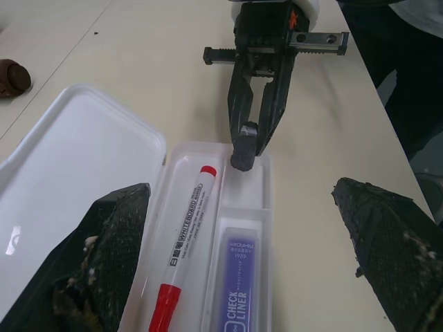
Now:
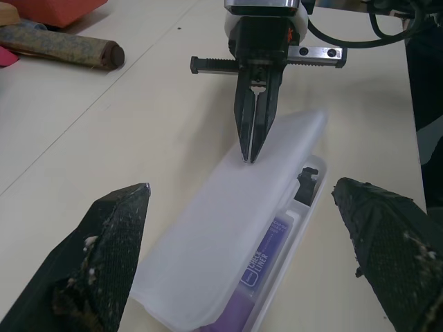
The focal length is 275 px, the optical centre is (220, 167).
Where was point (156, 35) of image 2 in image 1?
[68, 45]
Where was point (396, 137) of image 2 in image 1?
[356, 113]
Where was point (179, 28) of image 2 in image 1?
[96, 33]
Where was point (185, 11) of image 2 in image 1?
[99, 13]
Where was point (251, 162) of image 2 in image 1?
moved
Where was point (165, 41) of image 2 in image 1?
[81, 51]
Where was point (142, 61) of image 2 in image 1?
[54, 78]
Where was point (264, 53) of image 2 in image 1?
moved
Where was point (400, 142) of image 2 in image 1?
[361, 117]
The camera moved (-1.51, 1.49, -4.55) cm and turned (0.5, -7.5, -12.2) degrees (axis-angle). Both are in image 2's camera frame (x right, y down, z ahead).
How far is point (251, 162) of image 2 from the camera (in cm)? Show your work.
In image 1: it moved, so can't triangulate
Estimated depth: about 22.7 cm
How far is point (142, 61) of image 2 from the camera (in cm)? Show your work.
In image 1: (54, 78)
Lens distortion: small
With the camera's turn undone = (54, 78) rotated by (-0.5, 7.5, 12.2) degrees = (120, 59)
Shift in x = 120 - 142 = -22 px
Pixels from centre = 120 - 220 = -100 px
Depth = (focal length * move right - pixels from centre * move ahead) / shift = (275 * (-1.51) - (-100) * (-4.55)) / (-22) = (-415.25 - 455) / (-22) = -870.25 / (-22) = 39.6 cm
